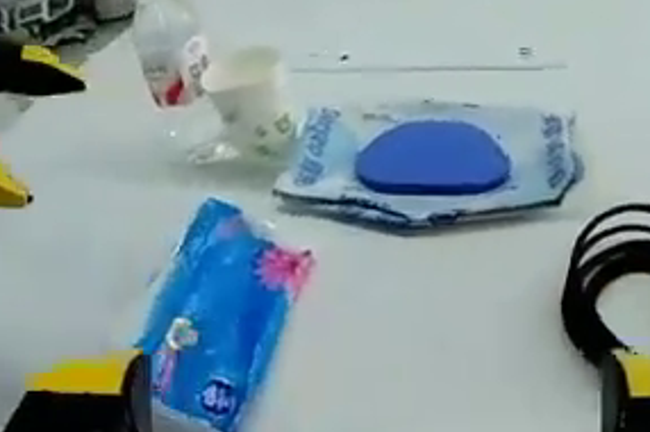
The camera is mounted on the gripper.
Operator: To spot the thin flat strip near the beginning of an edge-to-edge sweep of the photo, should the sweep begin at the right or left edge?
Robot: right
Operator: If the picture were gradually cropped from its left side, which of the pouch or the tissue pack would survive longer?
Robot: the pouch
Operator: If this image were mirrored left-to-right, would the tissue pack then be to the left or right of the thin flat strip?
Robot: right
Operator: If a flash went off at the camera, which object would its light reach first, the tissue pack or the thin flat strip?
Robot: the tissue pack
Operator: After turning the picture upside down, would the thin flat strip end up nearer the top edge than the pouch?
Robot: no
